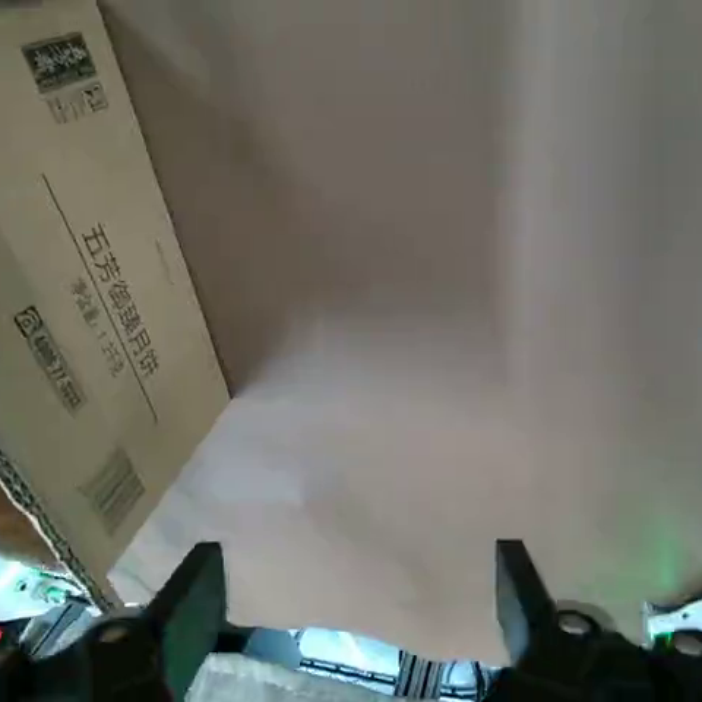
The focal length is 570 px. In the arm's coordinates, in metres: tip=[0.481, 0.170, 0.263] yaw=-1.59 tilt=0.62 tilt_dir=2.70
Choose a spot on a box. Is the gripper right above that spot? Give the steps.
Box: at (73, 364)
Where the gripper would land: (499, 189)
Gap right in the image ≈ -0.248 m
Gap up in the image ≈ -0.094 m
Image right, in the arm's axes = (cos(yaw), sin(yaw)) = (cos(-1.59), sin(-1.59)) = (-0.019, -1.000)
Image up, in the arm's axes = (-sin(yaw), cos(yaw)) = (1.000, -0.019)
Move = gap right × image right + gap up × image up = -0.248 × (-0.019, -1.000) + (-0.094) × (1.000, -0.019) = (-0.089, 0.250) m
New position = tip + move = (0.481, 0.170) + (-0.089, 0.250) = (0.392, 0.420) m
Distance to move = √((-0.089)² + 0.250²) = 0.265 m
Lined up (within 0.02 m)? 0.265 ≥ 0.02, so no
